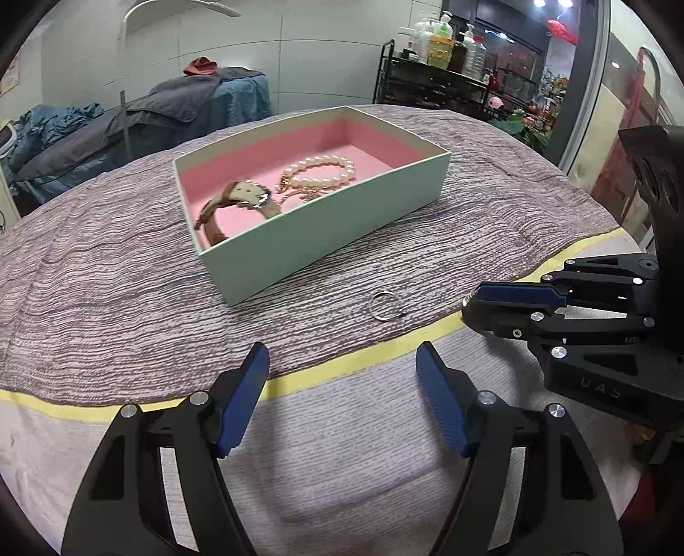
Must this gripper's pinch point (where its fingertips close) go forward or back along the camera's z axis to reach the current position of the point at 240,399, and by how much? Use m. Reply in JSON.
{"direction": "back", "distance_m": 0.049}

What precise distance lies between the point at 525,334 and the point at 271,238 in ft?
0.457

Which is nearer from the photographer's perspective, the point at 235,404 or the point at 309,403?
the point at 235,404

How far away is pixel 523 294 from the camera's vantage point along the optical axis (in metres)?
0.121

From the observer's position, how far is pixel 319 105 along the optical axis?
1.132 meters

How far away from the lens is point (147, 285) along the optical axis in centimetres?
15.9

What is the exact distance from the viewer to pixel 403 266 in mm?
173

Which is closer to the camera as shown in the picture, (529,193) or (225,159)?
(225,159)

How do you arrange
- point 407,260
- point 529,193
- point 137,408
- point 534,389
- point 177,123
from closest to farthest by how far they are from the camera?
point 137,408 → point 534,389 → point 407,260 → point 529,193 → point 177,123

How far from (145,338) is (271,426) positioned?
0.329 ft

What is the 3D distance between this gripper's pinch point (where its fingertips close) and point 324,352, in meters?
0.011

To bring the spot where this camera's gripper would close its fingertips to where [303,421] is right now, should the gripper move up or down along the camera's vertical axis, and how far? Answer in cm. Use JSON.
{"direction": "down", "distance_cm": 3.4}

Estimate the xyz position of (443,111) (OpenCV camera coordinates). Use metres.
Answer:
(0.203, -0.328, 0.422)

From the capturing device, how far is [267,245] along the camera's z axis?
0.139 m

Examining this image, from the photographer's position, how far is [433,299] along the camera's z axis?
0.156m

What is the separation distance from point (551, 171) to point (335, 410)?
530mm

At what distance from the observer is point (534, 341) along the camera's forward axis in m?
0.090

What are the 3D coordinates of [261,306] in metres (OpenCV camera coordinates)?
(-0.048, 0.019, 0.153)

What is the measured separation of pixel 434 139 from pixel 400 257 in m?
0.227

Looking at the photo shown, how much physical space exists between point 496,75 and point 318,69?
4053 mm

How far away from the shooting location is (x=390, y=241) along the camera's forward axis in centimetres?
18.8

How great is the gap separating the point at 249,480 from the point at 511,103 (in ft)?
16.386

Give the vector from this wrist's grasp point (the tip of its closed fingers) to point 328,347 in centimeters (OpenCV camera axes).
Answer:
(-0.7, 0.3, 0.7)

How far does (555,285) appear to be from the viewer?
0.115 m

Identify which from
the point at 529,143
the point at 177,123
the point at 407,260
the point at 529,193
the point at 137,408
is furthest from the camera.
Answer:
the point at 529,143

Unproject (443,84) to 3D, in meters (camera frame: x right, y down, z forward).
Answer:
(0.326, -0.611, 0.630)

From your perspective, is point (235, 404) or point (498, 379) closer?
point (235, 404)
